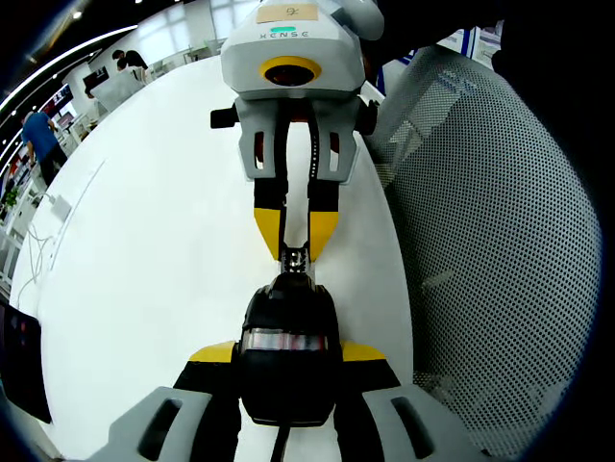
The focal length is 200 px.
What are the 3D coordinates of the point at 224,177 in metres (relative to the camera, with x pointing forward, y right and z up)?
(0.235, -0.092, 0.082)

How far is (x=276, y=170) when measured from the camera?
143 millimetres

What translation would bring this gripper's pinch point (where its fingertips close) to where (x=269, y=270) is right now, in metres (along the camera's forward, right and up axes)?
(0.061, -0.029, 0.034)

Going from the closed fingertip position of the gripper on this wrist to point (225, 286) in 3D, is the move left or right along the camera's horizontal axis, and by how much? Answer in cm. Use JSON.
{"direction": "left", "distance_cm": 6.8}

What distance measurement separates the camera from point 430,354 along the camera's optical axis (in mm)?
139

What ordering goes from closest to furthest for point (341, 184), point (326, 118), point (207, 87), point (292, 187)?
point (326, 118), point (341, 184), point (292, 187), point (207, 87)

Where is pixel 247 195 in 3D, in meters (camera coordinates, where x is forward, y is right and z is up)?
(0.219, -0.056, 0.052)

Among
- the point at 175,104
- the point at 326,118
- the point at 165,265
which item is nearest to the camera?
the point at 326,118

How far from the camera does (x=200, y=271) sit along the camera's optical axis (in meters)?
0.176

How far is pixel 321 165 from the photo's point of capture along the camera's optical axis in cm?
13.6

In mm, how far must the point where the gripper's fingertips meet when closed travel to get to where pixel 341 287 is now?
66

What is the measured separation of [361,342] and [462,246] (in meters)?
0.125

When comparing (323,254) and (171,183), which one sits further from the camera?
(171,183)

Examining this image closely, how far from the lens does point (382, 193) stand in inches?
8.64

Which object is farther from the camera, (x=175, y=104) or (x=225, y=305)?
(x=175, y=104)

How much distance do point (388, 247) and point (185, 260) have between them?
200mm

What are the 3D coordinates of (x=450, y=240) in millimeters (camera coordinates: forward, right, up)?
(158, 147, 3)

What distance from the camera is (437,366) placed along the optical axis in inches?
5.05

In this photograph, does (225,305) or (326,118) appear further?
(225,305)

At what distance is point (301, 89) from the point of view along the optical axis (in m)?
0.098

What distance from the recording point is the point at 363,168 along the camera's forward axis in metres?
0.239

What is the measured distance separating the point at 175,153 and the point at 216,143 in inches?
3.05

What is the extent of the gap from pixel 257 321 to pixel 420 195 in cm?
22.0

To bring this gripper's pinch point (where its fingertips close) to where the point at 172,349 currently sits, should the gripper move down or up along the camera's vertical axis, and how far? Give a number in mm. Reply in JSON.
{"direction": "down", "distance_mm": 36}

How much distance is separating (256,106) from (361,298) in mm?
173

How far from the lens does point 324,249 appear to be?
0.185 meters

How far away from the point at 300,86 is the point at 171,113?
0.499m
